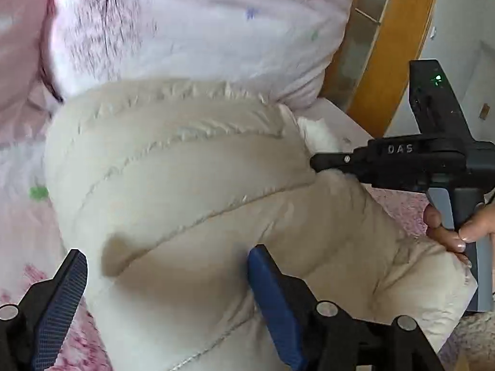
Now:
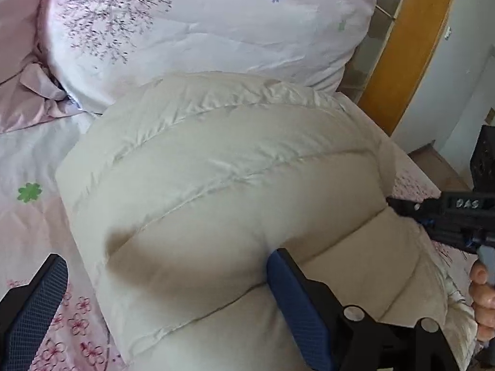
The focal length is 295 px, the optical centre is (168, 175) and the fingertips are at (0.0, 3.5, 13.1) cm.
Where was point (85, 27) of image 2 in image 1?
[83, 50]
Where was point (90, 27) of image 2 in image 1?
[87, 50]
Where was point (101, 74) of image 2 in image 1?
[98, 91]
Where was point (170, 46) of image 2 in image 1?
[158, 64]
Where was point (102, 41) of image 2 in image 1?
[98, 63]
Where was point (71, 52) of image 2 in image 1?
[72, 73]
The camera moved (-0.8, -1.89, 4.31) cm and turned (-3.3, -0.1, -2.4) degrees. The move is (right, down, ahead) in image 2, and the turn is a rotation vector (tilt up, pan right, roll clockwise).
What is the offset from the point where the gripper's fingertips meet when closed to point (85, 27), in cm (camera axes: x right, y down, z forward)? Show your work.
Same point in image 1: (83, 50)
Lens distortion: too large to triangulate
Depth by eye ≈ 28.0 cm
Right of the camera ≈ -9.0 cm
Down from the camera ≈ -16.0 cm
Offset = (right, down, depth) − fingertips = (-9.0, -16.0, 28.0) − (0.0, 3.5, 13.1) = (-9.0, -19.5, 14.9) cm
Between the fingers? no
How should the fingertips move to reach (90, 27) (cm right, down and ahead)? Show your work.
Same point in image 1: (87, 50)
Lens distortion: too large to triangulate
Depth by eye ≈ 28.0 cm
Right of the camera ≈ -8.5 cm
Down from the camera ≈ -16.0 cm
Offset = (right, down, depth) − fingertips = (-8.5, -16.0, 28.0) − (0.0, 3.5, 13.1) = (-8.5, -19.5, 14.9) cm
Between the fingers? no
